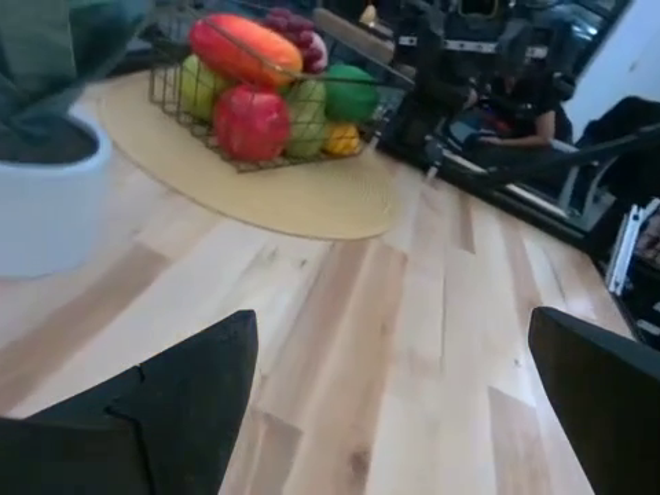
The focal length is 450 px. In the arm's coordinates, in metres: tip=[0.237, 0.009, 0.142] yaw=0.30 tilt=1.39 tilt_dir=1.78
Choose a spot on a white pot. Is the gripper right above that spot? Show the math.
White pot: pixel (6, 217)
Going straight down, the gripper lands: below the picture
Error right in the picture: about -0.163 m
Error up in the picture: about 0.126 m
Picture right, in the arm's axes = (cos(yaw), sin(yaw)) = (cos(0.30), sin(0.30)) = (0.955, 0.296)
Picture up, in the arm's axes = (-sin(yaw), cos(yaw)) = (-0.296, 0.955)
Move = error right * picture right + error up * picture up = -0.163 * (0.955, 0.296) + 0.126 * (-0.296, 0.955) = (-0.193, 0.072) m
Target = tip + move = (0.237, 0.009) + (-0.193, 0.072) = (0.044, 0.081) m
Distance to move = sqrt((-0.193)^2 + 0.072^2) = 0.206 m
Lined up (within 0.02 m)? 0.206 >= 0.02, so no
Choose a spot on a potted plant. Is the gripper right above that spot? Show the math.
Potted plant: pixel (8, 151)
Going straight down, the gripper lands: below the picture
Error right in the picture: about -0.175 m
Error up in the picture: about 0.145 m
Picture right, in the arm's axes = (cos(yaw), sin(yaw)) = (cos(0.30), sin(0.30)) = (0.955, 0.296)
Picture up, in the arm's axes = (-sin(yaw), cos(yaw)) = (-0.296, 0.955)
Move = error right * picture right + error up * picture up = -0.175 * (0.955, 0.296) + 0.145 * (-0.296, 0.955) = (-0.210, 0.087) m
Target = tip + move = (0.237, 0.009) + (-0.210, 0.087) = (0.027, 0.096) m
Distance to move = sqrt((-0.210)^2 + 0.087^2) = 0.227 m
Lined up (within 0.02 m)? 0.227 >= 0.02, so no
